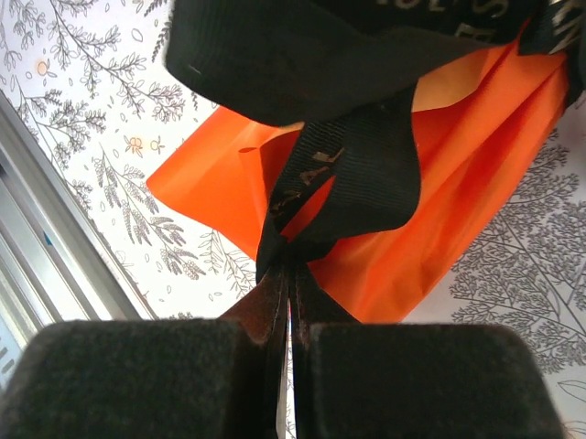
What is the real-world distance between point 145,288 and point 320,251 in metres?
0.15

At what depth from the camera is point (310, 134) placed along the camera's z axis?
0.309 feet

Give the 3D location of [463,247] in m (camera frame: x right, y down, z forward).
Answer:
(0.065, 0.011, 0.137)

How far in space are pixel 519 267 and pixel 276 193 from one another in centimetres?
12.3

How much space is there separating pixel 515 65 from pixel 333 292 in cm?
9.5

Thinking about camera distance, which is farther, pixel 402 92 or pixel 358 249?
pixel 358 249

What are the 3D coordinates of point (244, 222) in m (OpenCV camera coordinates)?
(-0.020, 0.002, 0.145)

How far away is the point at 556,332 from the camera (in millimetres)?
159

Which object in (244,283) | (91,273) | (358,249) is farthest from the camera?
(91,273)

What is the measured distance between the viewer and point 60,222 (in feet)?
0.83

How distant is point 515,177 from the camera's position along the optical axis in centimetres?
12.8

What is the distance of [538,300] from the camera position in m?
0.16

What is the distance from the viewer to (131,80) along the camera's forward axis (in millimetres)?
224

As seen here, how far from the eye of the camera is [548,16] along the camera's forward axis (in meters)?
0.10

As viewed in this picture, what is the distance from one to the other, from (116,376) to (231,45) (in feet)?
0.17

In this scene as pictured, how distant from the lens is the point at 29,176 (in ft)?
0.85

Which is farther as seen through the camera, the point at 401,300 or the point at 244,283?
the point at 244,283

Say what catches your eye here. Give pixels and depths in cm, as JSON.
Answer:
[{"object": "orange paper", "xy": [476, 137], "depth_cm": 11.7}]
